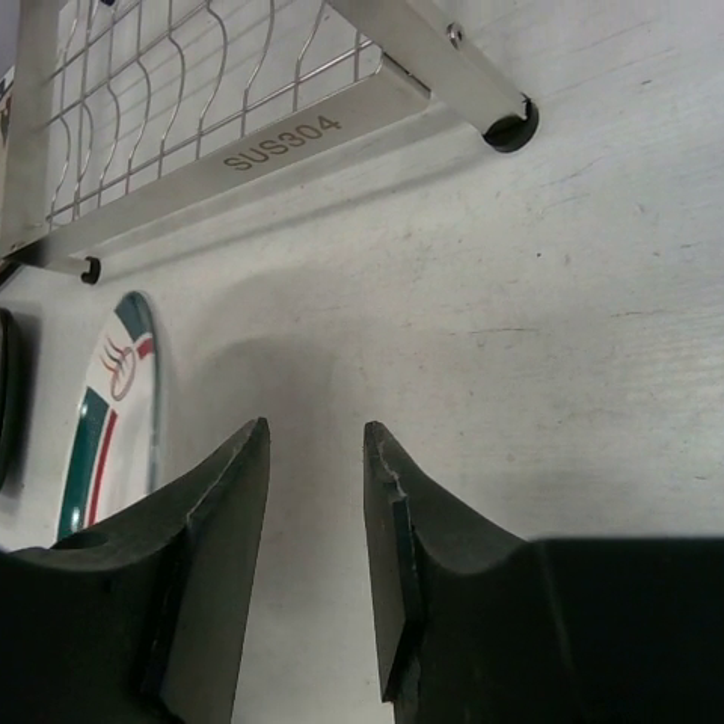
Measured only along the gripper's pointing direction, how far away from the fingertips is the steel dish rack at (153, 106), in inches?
Approx. 14 in.

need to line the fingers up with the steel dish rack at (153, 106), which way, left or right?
Left.

